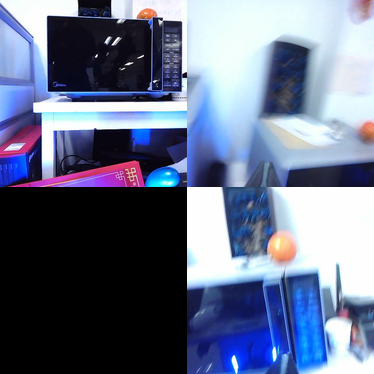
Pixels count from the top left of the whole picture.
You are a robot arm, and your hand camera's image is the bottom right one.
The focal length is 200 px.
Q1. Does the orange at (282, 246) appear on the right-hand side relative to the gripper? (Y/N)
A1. N.

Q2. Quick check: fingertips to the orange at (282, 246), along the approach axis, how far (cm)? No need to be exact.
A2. Around 39 cm.

